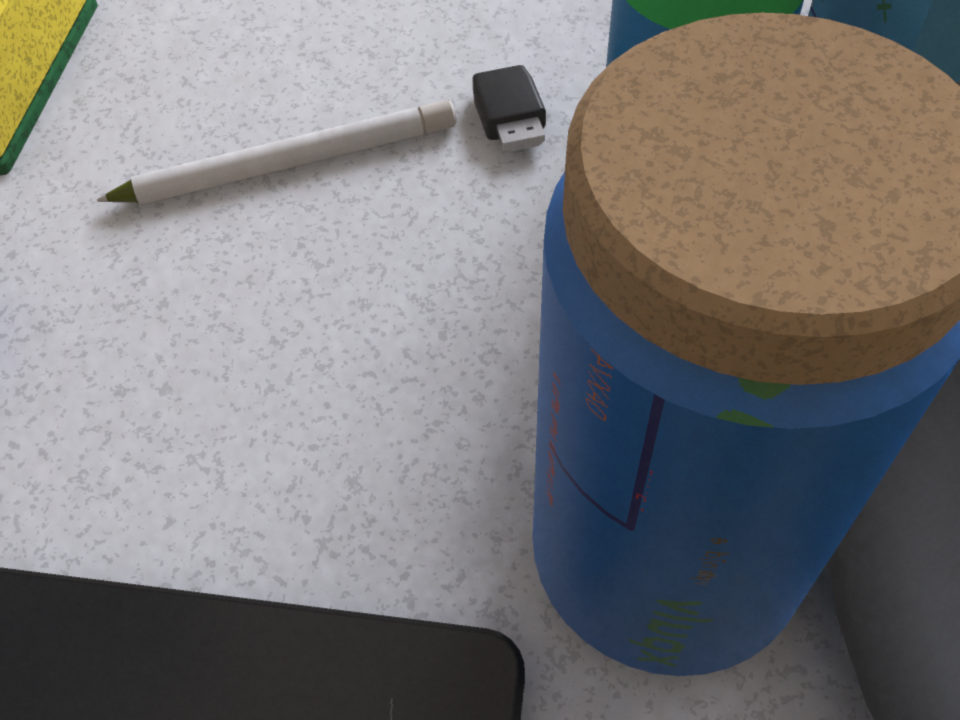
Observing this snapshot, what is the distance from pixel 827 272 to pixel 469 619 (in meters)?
0.148

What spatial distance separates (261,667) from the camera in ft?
0.773

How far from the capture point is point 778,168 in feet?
0.458

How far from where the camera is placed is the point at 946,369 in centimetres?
14.4

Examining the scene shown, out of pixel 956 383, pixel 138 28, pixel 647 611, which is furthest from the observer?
pixel 138 28

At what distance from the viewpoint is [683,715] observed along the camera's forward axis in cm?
23.5

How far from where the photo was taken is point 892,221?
13.4 centimetres

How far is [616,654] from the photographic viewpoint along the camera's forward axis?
23.3cm

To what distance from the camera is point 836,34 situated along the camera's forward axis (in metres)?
0.154

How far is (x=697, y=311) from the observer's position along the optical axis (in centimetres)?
12.9

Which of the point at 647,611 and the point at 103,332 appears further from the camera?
the point at 103,332

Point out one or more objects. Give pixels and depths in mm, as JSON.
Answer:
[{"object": "jar", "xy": [736, 325], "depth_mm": 128}, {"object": "pen", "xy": [283, 154], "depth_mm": 327}]

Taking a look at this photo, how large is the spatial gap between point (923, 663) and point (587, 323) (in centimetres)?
13.4

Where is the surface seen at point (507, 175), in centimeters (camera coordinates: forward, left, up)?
(33.0, -0.9, 5.9)

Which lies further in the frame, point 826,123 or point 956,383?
point 956,383

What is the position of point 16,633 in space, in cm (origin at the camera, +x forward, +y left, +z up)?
(24.2, 10.9, -6.4)

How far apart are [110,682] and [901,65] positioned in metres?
0.205

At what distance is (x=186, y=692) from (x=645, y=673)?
0.346 feet
